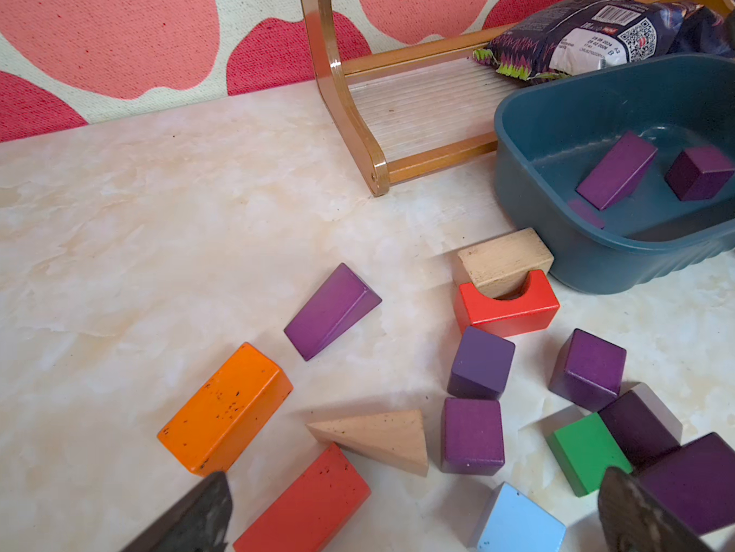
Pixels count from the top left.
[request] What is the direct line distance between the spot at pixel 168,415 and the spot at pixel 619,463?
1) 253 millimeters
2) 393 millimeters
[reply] 1) 253 millimeters
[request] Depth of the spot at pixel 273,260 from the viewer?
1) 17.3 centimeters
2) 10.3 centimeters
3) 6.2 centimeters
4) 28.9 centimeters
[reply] 4) 28.9 centimeters
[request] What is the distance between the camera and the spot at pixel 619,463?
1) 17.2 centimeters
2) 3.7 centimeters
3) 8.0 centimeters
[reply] 1) 17.2 centimeters
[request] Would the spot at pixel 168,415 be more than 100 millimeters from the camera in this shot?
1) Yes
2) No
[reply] 1) Yes
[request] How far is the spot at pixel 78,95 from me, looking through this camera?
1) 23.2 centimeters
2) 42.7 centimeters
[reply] 2) 42.7 centimeters
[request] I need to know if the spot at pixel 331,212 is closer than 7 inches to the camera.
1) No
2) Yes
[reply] 1) No
